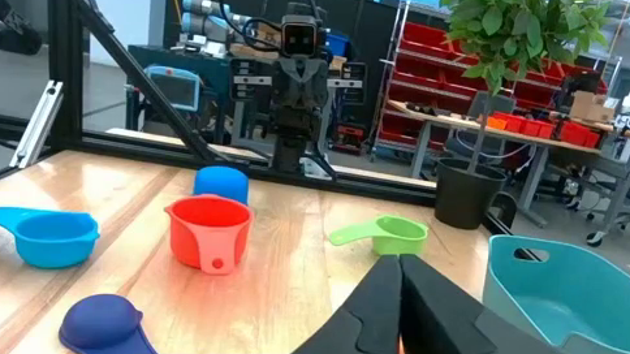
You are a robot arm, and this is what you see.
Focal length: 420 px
Which edge of the image, left or right, should be trimmed inward to remove the light blue cup near (59, 253) while keeping the red cup near (201, 210)?
left
Looking at this photo directly, which side of the picture is the light blue cup near (59, 253) on, right or left?
left
